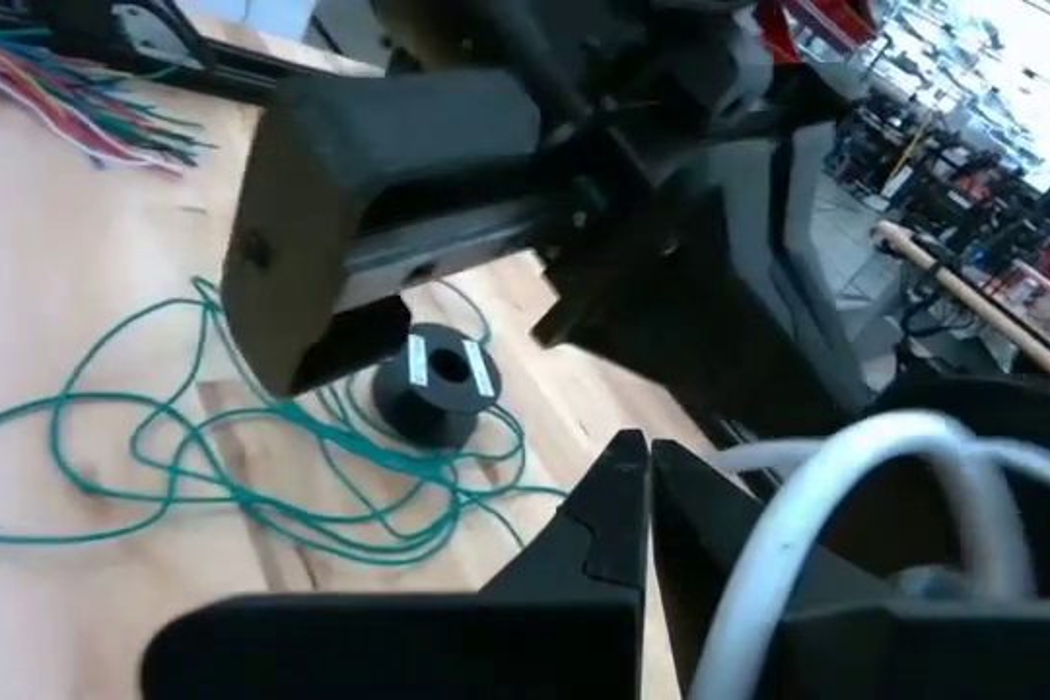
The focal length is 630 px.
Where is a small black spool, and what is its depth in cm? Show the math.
Pixel: (438, 380)
Edges: (400, 432), (473, 341)
Apparent span = √((473 - 400)² + (432 - 341)²) = 117 px
Actual span ≈ 6.9 cm
Distance from the camera = focal length · actual span / apparent span = 630 · 6.9 / 117 = 37.2 cm
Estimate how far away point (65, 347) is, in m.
0.293
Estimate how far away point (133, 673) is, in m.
0.217
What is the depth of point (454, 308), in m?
0.484
